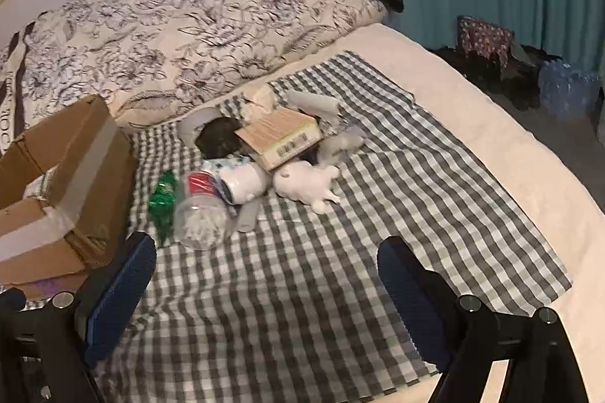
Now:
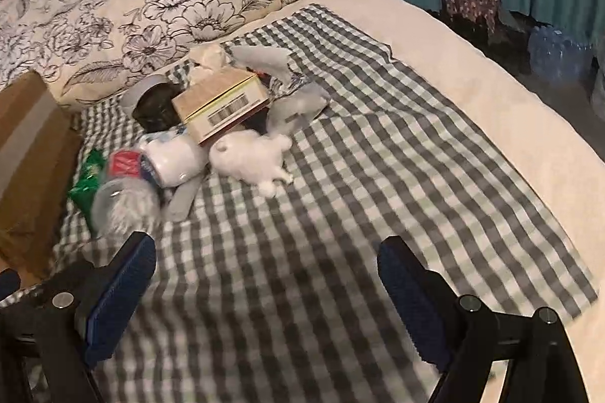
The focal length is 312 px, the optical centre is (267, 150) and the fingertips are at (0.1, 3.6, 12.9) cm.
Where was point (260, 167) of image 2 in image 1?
[314, 190]
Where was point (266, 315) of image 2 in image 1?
[324, 299]
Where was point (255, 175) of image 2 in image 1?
[310, 197]
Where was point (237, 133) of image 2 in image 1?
[295, 163]
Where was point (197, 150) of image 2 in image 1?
[262, 175]
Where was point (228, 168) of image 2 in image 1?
[289, 190]
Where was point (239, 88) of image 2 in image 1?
[302, 129]
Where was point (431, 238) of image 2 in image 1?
[443, 241]
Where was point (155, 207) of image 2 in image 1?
[228, 220]
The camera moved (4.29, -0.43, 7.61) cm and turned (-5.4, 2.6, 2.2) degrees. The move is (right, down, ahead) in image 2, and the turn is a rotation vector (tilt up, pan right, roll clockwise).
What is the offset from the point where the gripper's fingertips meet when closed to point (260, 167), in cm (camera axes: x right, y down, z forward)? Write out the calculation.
Match in image 1: (314, 190)
Lens distortion: small
Corrected for the turn = (314, 190) rotated by (5.4, -2.6, -2.2) degrees = (300, 159)
Parallax in x = 300 - 260 = 40 px
Pixels from centre = 300 - 267 = 33 px
Depth = (focal length * move right - pixels from centre * move ahead) / parallax = (312 * 4.29 - 33 * 7.61) / 40 = (1338.48 - 251.13) / 40 = 1087.35 / 40 = 27.2 cm
Right of the camera = (x - centre x) * depth / focal length = (260 - 267) * 27.2 / 312 = -0.6 cm
Down from the camera = (y - centre y) * depth / focal length = (167 - 150) * 27.2 / 312 = 1.5 cm
From the fingertips = (right, down, depth) - fingertips = (-0.6, 1.5, 27.2) - (0.1, 3.6, 12.9) = (-0.7, -2.1, 14.3) cm
If I closed now, would that point be between the fingertips? no
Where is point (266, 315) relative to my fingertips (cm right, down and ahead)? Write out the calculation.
Match in image 1: (324, 299)
Lens distortion: large, but it has little effect on this depth
Corrected for the turn = (324, 299) rotated by (5.4, -2.6, -2.2) degrees = (312, 262)
Parallax in y = 262 - 315 = -53 px
Pixels from centre = 262 - 150 = 112 px
Depth = (focal length * move down - pixels from centre * move ahead) / parallax = (312 * (-0.43) - 112 * 7.61) / (-53) = (-134.16 - 852.32) / (-53) = -986.48 / (-53) = 18.6 cm
Right of the camera ~ -0.1 cm
Down from the camera ~ 10.9 cm
From the fingertips = (right, down, depth) - fingertips = (-0.1, 10.9, 18.6) - (0.1, 3.6, 12.9) = (-0.2, 7.3, 5.7) cm
If I closed now, would that point be between the fingertips? no
